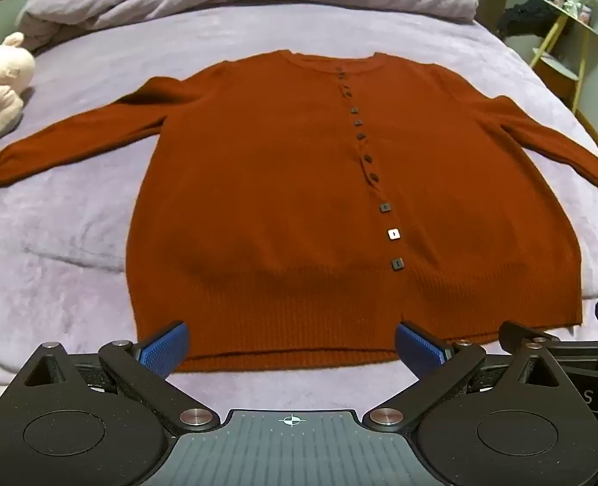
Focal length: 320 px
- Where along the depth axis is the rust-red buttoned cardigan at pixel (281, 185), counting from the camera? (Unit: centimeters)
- around 25.8 centimeters
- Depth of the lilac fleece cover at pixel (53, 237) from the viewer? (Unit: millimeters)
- around 235 millimeters
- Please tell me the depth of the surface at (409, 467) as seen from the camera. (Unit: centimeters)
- around 4.5 centimeters
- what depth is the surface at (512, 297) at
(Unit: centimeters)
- around 21.6 centimeters
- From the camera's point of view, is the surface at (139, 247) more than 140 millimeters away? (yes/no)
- yes
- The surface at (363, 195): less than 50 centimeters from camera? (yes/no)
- yes
